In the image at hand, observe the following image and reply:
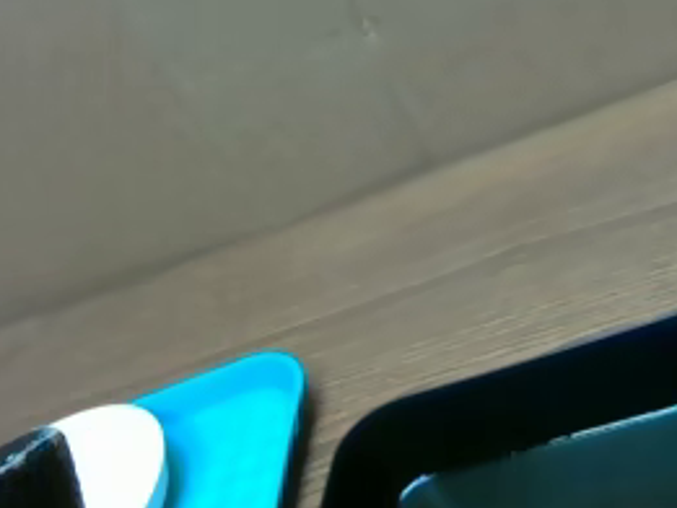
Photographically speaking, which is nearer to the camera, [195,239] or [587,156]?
[587,156]

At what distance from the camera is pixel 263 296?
2.044ft

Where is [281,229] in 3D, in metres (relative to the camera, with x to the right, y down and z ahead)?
(-0.044, -0.022, 0.708)

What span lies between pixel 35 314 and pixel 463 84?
45.6 cm

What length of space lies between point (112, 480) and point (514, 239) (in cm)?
26.3

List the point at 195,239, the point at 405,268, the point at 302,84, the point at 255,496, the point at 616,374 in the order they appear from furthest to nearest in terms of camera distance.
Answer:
the point at 195,239, the point at 302,84, the point at 405,268, the point at 255,496, the point at 616,374

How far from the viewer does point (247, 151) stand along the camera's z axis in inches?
26.81

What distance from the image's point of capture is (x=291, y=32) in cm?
61.8

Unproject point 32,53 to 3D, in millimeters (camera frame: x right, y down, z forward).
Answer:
(-227, -154, 666)

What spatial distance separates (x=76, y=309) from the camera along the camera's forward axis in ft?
2.58

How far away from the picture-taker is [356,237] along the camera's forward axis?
623 millimetres

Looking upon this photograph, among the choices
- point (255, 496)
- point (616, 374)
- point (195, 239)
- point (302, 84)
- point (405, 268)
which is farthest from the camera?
point (195, 239)

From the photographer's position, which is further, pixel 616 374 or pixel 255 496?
pixel 255 496

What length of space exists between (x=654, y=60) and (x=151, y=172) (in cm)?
40.6

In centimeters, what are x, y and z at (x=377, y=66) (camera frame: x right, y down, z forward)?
(3.0, -14.0, 62.0)

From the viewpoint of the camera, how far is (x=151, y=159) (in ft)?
2.31

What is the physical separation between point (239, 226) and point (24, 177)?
18.0cm

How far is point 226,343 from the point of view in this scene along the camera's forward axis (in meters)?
0.59

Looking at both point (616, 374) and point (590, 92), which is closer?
point (616, 374)

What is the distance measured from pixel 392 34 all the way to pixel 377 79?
0.04 m

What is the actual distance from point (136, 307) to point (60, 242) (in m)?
0.10

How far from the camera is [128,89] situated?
66.8cm

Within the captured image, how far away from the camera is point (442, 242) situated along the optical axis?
55.4 cm
